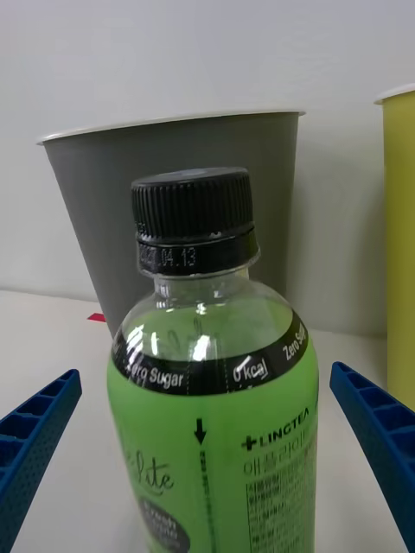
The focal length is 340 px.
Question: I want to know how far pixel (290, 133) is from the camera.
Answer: about 23.3 centimetres

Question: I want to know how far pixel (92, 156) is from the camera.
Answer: about 20.8 centimetres

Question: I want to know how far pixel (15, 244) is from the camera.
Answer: about 57.4 centimetres

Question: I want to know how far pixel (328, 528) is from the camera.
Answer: about 19.7 centimetres

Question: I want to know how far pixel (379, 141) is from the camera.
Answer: about 30.4 centimetres

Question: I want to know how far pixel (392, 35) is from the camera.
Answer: about 27.1 centimetres

